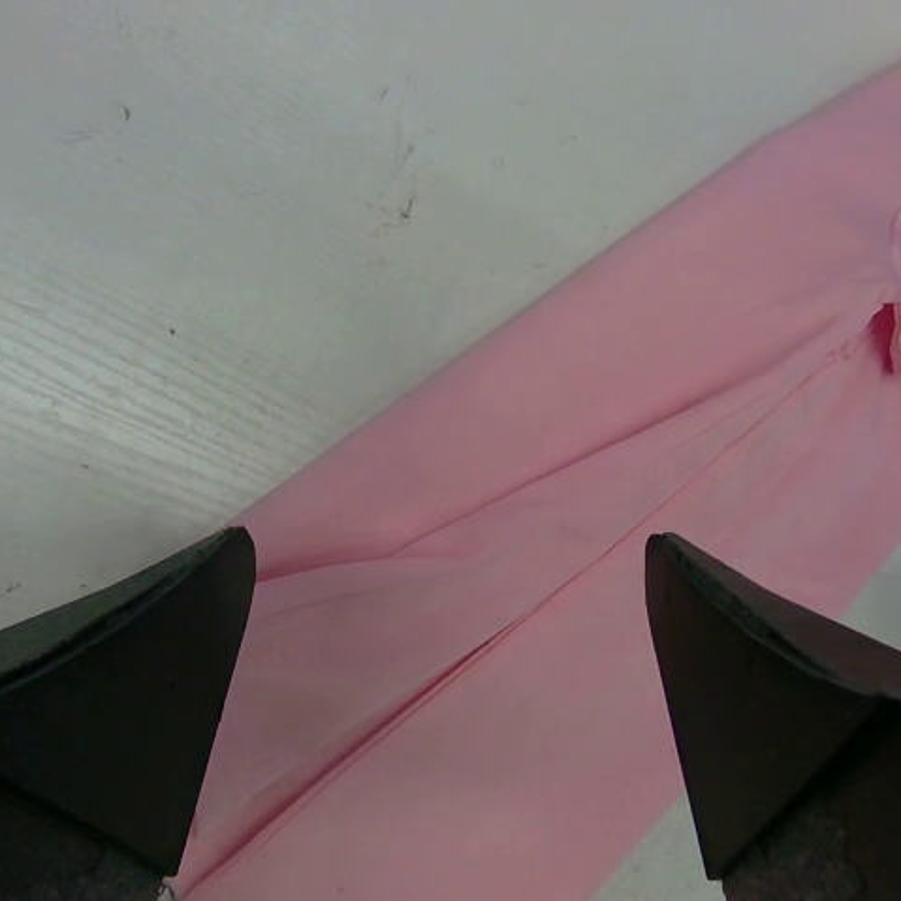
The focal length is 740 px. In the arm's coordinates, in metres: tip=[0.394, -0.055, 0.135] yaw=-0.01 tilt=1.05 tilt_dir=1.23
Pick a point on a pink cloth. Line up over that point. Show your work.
Pink cloth: at (762, 380)
Where the gripper would land: (297, 531)
Offset right in the picture ≈ 0.224 m
Offset up in the picture ≈ 0.072 m
Picture right, in the arm's axes = (cos(yaw), sin(yaw)) = (cos(-0.01), sin(-0.01)) = (1.000, -0.010)
Picture up, in the arm's axes = (-sin(yaw), cos(yaw)) = (0.010, 1.000)
Move = offset right * picture right + offset up * picture up = 0.224 * (1.000, -0.010) + 0.072 * (0.010, 1.000) = (0.225, 0.070) m
New position = tip + move = (0.394, -0.055) + (0.225, 0.070) = (0.619, 0.015) m
Length of the move = sqrt(0.225^2 + 0.070^2) = 0.236 m
Lined up to begin with (within 0.02 m)? 0.236 >= 0.02, so no
